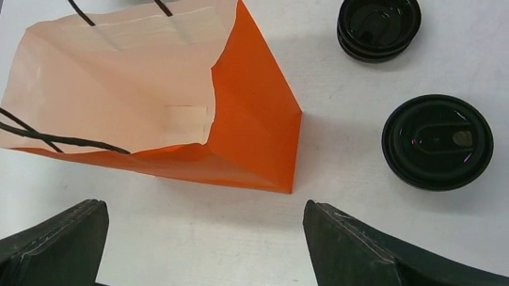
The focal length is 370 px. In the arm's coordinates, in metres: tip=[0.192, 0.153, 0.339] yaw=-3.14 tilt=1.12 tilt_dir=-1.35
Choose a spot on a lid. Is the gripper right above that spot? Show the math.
Lid: at (437, 137)
Where the gripper would land: (315, 212)
Error right in the picture ≈ 0.122 m
Error up in the picture ≈ 0.061 m
Picture right, in the arm's axes = (cos(yaw), sin(yaw)) = (cos(-3.14), sin(-3.14)) = (-1.000, -0.002)
Picture up, in the arm's axes = (-sin(yaw), cos(yaw)) = (0.002, -1.000)
Move = error right × picture right + error up × picture up = 0.122 × (-1.000, -0.002) + 0.061 × (0.002, -1.000) = (-0.122, -0.061) m
New position = tip + move = (0.192, 0.153) + (-0.122, -0.061) = (0.070, 0.092) m
Distance to move = √((-0.122)² + (-0.061)²) = 0.136 m
Lined up (within 0.02 m)? 0.136 ≥ 0.02, so no
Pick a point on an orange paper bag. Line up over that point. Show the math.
Orange paper bag: at (185, 89)
Where the gripper would land: (315, 212)
Error right in the picture ≈ -0.137 m
Error up in the picture ≈ 0.148 m
Picture right, in the arm's axes = (cos(yaw), sin(yaw)) = (cos(-3.14), sin(-3.14)) = (-1.000, -0.002)
Picture up, in the arm's axes = (-sin(yaw), cos(yaw)) = (0.002, -1.000)
Move = error right × picture right + error up × picture up = -0.137 × (-1.000, -0.002) + 0.148 × (0.002, -1.000) = (0.137, -0.148) m
New position = tip + move = (0.192, 0.153) + (0.137, -0.148) = (0.329, 0.005) m
Distance to move = √(0.137² + (-0.148)²) = 0.202 m
Lined up before moving (within 0.02 m)? 0.202 ≥ 0.02, so no
